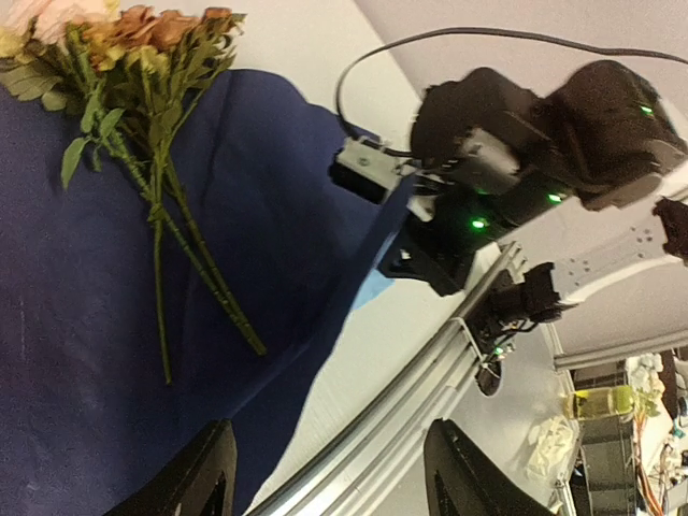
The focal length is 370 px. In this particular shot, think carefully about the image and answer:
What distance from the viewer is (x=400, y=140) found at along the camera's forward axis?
0.59m

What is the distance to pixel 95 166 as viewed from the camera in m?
0.28

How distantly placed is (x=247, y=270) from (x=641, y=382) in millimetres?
1131

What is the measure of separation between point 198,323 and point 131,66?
25.5cm

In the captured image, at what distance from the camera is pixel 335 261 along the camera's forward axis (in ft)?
1.39

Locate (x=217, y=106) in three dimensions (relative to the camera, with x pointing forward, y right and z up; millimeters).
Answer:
(387, -135, 167)

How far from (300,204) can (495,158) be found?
0.27m

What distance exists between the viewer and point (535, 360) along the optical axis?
64.5 centimetres

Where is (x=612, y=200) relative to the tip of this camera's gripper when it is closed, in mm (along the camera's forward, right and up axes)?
(86, 171, 83)

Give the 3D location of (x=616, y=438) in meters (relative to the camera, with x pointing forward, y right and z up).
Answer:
(0.720, 0.788, -0.522)

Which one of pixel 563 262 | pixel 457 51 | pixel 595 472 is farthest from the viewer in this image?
pixel 595 472

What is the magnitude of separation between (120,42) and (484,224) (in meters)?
0.35

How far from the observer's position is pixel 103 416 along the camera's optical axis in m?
0.23

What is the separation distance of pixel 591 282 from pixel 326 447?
397 millimetres

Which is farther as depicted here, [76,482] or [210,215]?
[210,215]

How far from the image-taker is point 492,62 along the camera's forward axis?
607 millimetres

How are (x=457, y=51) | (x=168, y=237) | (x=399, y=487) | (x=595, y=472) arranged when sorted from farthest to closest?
(x=595, y=472) > (x=457, y=51) > (x=399, y=487) > (x=168, y=237)

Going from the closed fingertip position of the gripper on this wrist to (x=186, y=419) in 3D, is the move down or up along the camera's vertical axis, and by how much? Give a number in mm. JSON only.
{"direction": "down", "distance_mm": 91}

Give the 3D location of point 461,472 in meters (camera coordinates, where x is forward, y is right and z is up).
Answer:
(0.070, 0.029, -0.051)

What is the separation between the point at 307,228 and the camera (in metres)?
0.41

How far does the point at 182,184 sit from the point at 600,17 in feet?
2.32

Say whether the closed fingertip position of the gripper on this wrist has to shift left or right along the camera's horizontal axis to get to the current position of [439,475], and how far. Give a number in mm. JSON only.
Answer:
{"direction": "right", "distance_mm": 29}

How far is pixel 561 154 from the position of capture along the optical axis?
0.18 meters

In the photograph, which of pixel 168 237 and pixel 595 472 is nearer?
pixel 168 237

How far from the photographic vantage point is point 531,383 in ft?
2.01

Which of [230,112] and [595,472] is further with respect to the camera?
[595,472]

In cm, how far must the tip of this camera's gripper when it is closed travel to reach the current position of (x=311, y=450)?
28.1
